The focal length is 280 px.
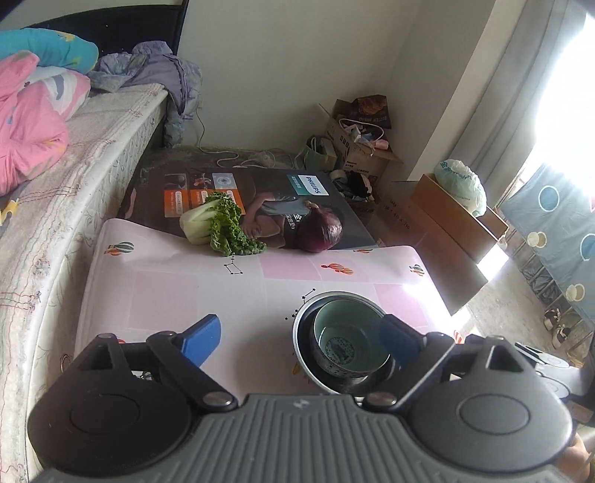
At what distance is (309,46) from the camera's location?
1311 millimetres

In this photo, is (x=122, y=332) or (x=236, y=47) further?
(x=236, y=47)

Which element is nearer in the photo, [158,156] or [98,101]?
[98,101]

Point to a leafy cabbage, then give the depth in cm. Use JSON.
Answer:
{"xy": [219, 228], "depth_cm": 48.9}

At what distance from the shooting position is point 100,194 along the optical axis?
0.536 meters

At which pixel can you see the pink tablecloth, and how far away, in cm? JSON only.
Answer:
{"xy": [167, 290], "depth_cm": 37.5}

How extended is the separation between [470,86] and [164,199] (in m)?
1.481

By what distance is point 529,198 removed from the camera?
1728 millimetres

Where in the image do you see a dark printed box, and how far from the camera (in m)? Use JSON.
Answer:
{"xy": [260, 185], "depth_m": 0.728}

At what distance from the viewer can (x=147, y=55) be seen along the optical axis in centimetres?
95.6

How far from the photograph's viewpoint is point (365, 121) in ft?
4.989

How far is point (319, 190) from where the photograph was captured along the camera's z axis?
2.614 ft

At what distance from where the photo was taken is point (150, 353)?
0.080 m

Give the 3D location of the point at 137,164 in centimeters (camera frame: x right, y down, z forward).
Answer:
(-62.1, -33.1, 87.9)

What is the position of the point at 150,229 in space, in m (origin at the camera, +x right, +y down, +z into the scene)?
(-0.294, -0.045, 0.484)

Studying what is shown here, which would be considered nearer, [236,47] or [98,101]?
[98,101]

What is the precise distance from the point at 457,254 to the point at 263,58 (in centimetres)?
145.5

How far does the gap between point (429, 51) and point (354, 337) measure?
5.338ft

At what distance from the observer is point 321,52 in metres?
1.352

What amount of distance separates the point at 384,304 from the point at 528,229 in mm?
2231

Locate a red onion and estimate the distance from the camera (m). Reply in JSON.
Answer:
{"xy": [320, 230], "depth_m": 0.558}
